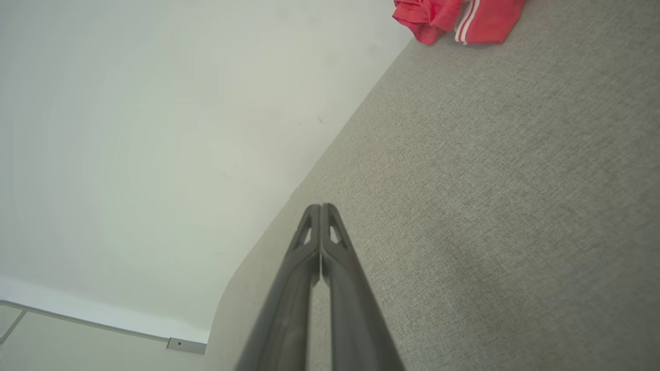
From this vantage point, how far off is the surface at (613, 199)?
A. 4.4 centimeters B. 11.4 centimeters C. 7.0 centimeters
B
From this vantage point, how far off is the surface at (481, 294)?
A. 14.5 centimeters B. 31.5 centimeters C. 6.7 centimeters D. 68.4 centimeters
A
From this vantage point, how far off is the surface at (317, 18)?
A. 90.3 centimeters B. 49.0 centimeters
B
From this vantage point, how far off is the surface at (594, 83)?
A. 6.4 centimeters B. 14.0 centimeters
B
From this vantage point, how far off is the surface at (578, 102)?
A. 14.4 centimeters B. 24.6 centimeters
A
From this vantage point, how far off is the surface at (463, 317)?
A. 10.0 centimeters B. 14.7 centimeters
B
